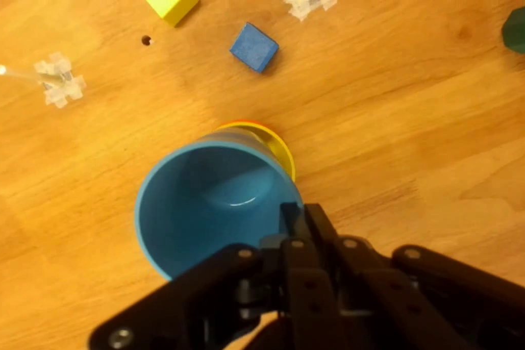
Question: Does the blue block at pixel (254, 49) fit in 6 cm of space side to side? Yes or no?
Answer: yes

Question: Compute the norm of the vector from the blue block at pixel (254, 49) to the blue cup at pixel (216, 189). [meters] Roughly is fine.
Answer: The actual distance between the blue block at pixel (254, 49) and the blue cup at pixel (216, 189) is close to 0.14 m.

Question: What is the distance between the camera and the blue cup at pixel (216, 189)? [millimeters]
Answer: The estimated depth of the blue cup at pixel (216, 189) from the camera is 245 mm.

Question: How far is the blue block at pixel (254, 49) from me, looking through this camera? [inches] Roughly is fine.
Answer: Seen from the camera, the blue block at pixel (254, 49) lies at a depth of 13 in.

